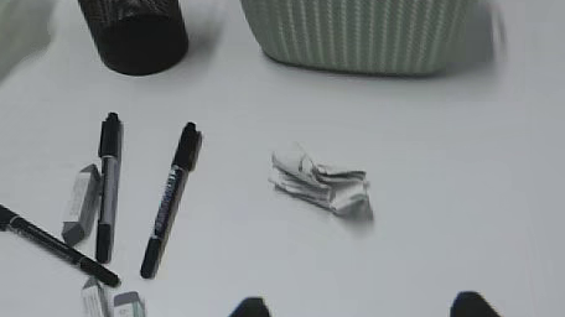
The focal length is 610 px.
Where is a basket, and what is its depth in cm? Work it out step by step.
Pixel: (359, 8)
Opposite edges: (243, 9), (471, 9)
Apparent size = 471 - 243 = 228 px
Physical size ≈ 17.6 cm
Distance = focal length · physical size / apparent size = 610 · 17.6 / 228 = 47.1 cm
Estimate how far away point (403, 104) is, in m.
0.487
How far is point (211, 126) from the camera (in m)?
0.465
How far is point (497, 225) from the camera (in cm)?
41.6
